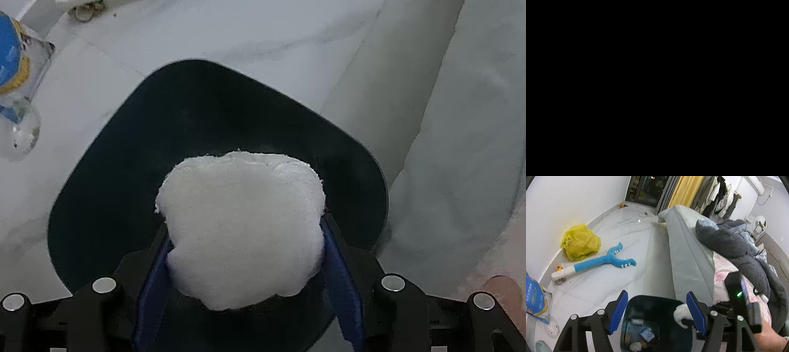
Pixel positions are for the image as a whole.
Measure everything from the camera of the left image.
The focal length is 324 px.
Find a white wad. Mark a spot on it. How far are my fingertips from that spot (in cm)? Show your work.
Where the fingertips would meet: at (249, 228), depth ≈ 12.9 cm
White wad: at (242, 234), depth ≈ 9.5 cm
Ahead = object depth - fingertip depth = 9.5 - 12.9 = -3.4 cm
Right of the fingertips ≈ -0.3 cm
Down from the fingertips ≈ -0.8 cm
Total distance = √(ahead² + right² + down²) = √((-3.4)² + (-0.3)² + (-0.8)²) = 3.5 cm
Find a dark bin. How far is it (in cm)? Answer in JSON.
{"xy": [101, 193], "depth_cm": 26.9}
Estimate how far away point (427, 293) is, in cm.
10.9
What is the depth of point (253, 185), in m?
0.107
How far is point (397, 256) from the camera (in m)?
0.163
